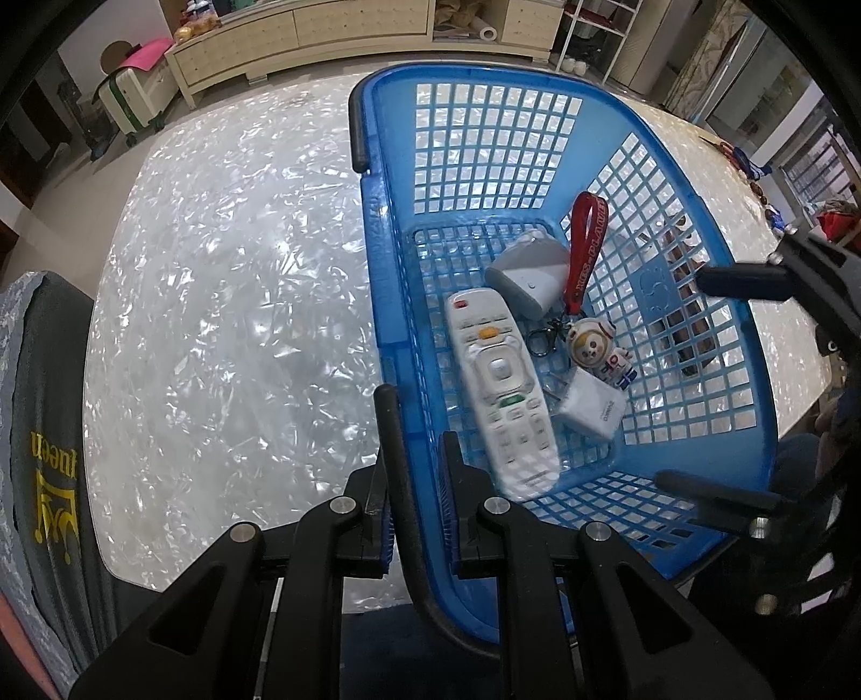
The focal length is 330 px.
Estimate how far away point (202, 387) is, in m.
0.22
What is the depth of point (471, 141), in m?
0.20
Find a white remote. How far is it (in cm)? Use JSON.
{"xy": [512, 417], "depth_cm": 19.6}
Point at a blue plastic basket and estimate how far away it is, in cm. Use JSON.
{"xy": [467, 156], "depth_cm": 21.2}
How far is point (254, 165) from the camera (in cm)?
27.8
